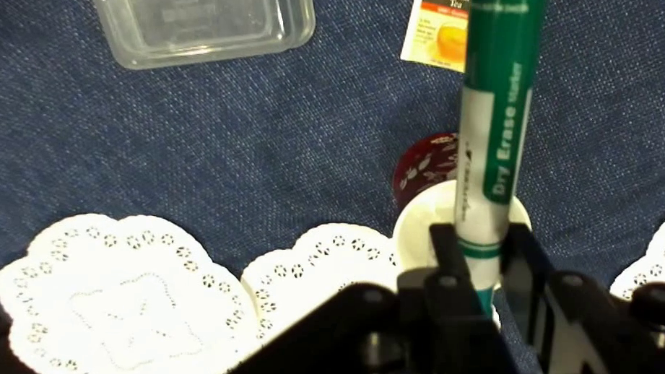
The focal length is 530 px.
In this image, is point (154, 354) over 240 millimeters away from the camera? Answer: yep
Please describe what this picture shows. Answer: A black gripper holds a green and white dry erase marker over a dark blue cloth on which a white and dark red cup, white lacy doilies, a clear plastic container and a tea packet are visible.
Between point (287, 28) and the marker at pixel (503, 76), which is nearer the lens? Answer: marker at pixel (503, 76)
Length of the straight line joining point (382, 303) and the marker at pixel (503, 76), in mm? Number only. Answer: 62
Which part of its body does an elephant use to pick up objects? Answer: An elephant uses its trunk to pick up objects.
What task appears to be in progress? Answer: The gripper appears to be moving a marker, either into or out of a cup.
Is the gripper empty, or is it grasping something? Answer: Grasping something
